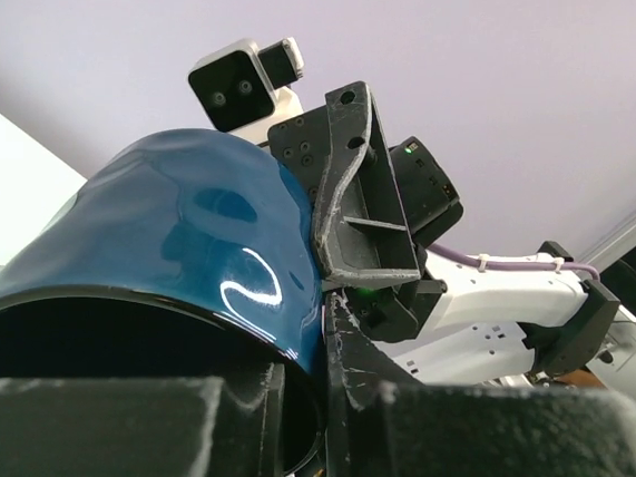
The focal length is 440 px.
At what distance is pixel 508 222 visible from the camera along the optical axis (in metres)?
0.743

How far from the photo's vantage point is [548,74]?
2.154 ft

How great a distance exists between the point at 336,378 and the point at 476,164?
69.7 cm

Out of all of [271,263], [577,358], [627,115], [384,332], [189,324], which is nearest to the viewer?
[271,263]

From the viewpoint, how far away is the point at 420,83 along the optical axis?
2.205 ft

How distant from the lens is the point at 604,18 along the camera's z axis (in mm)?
626

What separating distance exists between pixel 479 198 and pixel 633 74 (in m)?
0.276

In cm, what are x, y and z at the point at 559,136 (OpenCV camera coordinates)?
(38.0, -16.0, 68.8)

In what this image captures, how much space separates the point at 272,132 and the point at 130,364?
15.0 cm

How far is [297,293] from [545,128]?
0.706m

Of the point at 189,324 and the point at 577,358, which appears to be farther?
the point at 577,358

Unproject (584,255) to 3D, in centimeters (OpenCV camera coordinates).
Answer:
(46.2, 3.0, 75.5)

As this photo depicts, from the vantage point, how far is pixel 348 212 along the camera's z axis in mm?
182

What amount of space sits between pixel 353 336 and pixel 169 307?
0.141 feet

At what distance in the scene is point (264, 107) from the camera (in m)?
0.262

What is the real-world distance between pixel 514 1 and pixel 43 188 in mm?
715

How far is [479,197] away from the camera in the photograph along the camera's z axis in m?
0.730

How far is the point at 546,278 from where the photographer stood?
0.418 meters

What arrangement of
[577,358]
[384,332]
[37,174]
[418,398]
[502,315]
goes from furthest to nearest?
[37,174]
[577,358]
[502,315]
[384,332]
[418,398]

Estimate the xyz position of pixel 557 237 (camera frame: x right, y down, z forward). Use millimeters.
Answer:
(410, -1, 747)

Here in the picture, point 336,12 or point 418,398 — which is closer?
point 418,398

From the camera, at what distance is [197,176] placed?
0.397 feet
